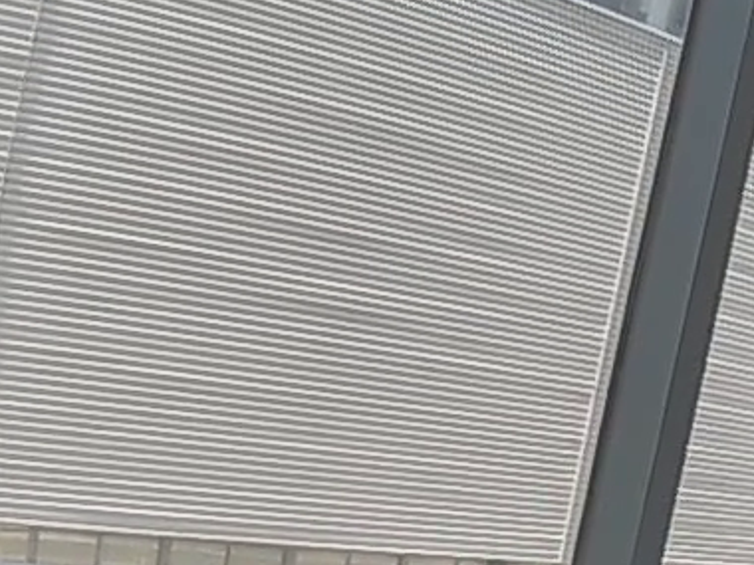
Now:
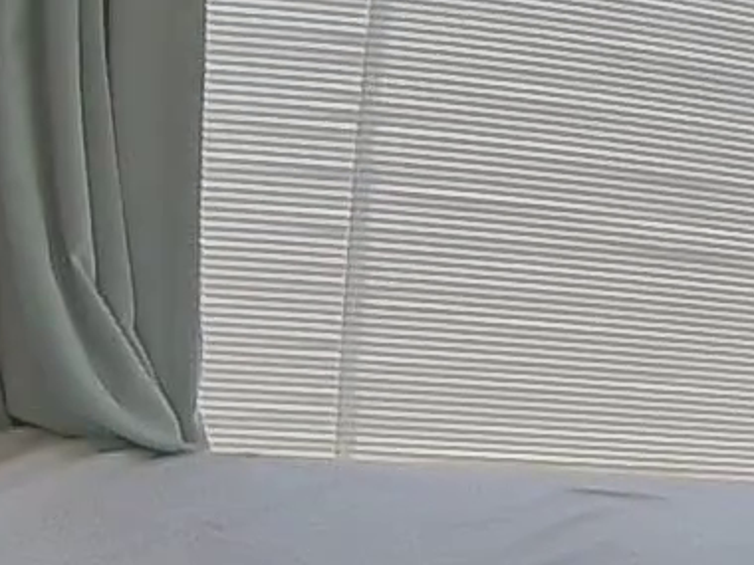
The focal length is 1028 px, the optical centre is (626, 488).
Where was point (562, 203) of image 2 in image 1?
[202, 276]
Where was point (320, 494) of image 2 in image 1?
out of view
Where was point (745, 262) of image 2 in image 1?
[395, 349]
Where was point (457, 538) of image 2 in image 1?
out of view
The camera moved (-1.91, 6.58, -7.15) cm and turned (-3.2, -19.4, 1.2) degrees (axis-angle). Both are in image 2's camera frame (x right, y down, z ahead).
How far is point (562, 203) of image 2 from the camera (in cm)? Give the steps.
Same point in image 1: (202, 276)
Lens distortion: too large to triangulate
Depth by eye ≈ 155.8 cm
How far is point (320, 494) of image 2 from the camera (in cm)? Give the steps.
Same point in image 1: out of view, so can't triangulate
Depth by eye ≈ 123.4 cm
